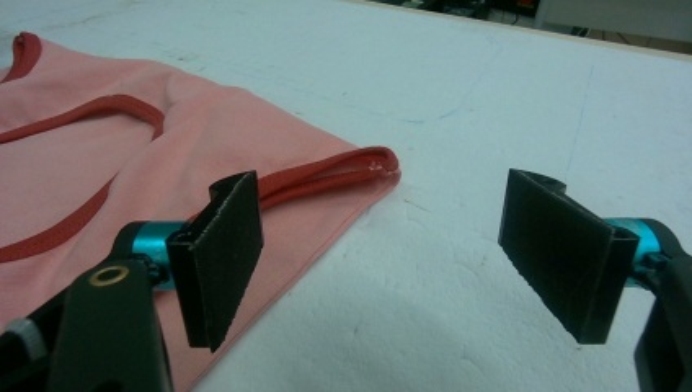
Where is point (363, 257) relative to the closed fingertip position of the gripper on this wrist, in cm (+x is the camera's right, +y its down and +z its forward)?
(-0.1, 1.9, 3.7)

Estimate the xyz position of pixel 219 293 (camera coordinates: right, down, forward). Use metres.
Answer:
(-0.026, 0.020, 0.074)

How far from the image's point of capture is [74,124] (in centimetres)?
22.1

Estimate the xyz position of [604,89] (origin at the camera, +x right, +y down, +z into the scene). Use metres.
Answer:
(0.187, -0.077, 0.253)

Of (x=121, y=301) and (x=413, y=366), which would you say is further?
(x=413, y=366)

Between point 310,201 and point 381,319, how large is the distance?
66 mm

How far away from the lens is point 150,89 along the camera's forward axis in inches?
8.88

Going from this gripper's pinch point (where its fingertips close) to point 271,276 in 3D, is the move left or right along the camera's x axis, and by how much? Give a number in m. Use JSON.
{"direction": "left", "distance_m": 0.038}

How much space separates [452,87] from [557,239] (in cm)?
20.2

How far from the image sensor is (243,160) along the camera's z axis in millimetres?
170

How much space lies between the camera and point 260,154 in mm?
174

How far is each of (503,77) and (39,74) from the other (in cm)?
33.2

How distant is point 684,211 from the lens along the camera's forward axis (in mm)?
165

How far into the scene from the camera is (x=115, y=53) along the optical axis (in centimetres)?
31.4

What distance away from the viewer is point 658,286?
64 millimetres

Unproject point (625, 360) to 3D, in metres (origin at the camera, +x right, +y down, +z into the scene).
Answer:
(0.093, 0.055, 0.117)

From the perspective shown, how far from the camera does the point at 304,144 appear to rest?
0.612 feet

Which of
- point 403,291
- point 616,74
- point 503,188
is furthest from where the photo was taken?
point 616,74

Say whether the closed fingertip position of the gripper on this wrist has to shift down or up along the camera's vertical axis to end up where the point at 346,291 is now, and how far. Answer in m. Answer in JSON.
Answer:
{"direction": "down", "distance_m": 0.031}

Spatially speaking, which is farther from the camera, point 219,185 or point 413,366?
point 413,366

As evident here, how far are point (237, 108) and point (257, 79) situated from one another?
0.08m

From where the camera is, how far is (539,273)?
0.09 meters

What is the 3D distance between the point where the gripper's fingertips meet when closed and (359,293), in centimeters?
4.0

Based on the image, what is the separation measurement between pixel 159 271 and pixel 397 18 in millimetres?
368

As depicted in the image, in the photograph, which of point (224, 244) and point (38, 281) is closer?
point (224, 244)

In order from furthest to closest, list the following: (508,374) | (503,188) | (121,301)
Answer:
1. (503,188)
2. (508,374)
3. (121,301)
